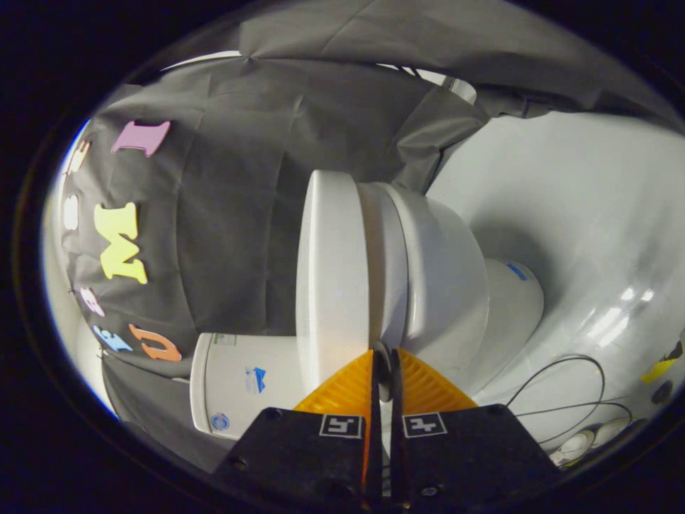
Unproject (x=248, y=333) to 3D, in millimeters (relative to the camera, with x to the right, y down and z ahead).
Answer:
(-513, 445, 1078)

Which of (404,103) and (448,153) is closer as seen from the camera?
(404,103)

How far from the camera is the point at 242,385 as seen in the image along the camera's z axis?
406 millimetres

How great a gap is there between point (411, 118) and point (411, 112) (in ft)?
0.102

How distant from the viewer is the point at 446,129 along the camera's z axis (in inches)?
25.34

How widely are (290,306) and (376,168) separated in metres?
0.823

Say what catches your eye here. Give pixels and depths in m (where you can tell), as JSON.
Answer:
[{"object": "pale floor", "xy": [609, 214]}, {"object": "tank", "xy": [242, 382], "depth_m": 0.414}, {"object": "toilet lid", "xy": [332, 275]}]

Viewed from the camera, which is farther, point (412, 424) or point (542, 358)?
point (542, 358)

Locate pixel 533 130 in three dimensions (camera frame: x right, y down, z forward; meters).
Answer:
(0.485, -0.410, 0.356)

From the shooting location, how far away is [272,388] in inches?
16.49

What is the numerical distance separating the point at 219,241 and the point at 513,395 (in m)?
1.120

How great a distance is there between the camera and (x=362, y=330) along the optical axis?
0.434 feet

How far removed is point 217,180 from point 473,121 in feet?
3.171

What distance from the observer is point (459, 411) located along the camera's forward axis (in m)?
0.059

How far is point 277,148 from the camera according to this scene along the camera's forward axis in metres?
0.767

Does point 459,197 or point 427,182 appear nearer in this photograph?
point 459,197

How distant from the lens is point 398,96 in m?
0.588

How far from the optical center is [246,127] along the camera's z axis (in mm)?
679
